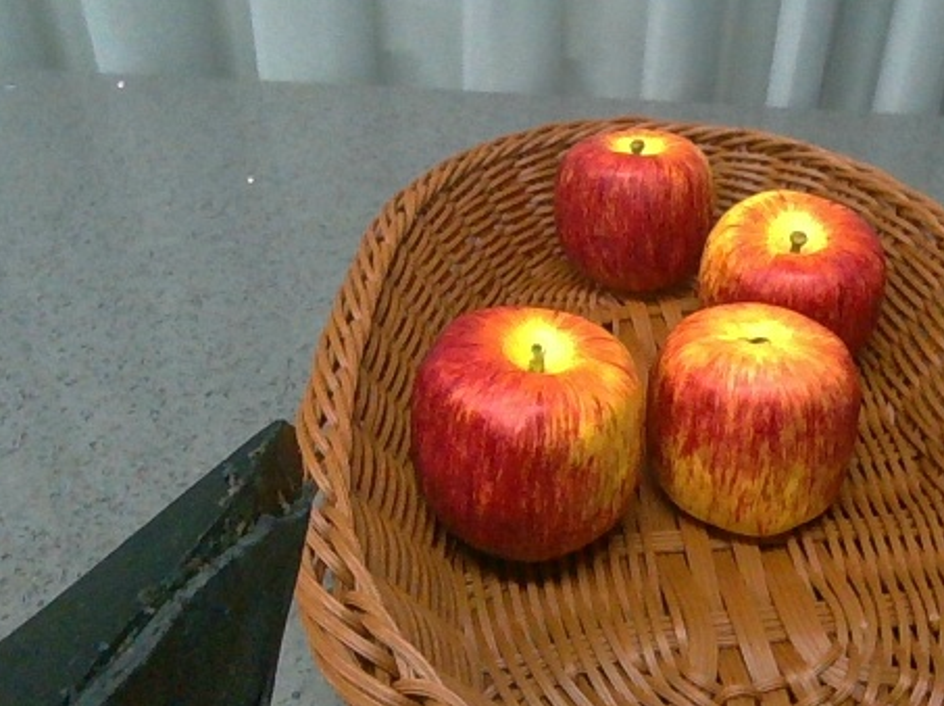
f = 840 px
offset from gripper axis to the large wicker basket near (895, 661) (centimetres):
8.3 to the right / 13.9 down
camera-to-large wicker basket near (895, 661) distance (centimetres):
22.6
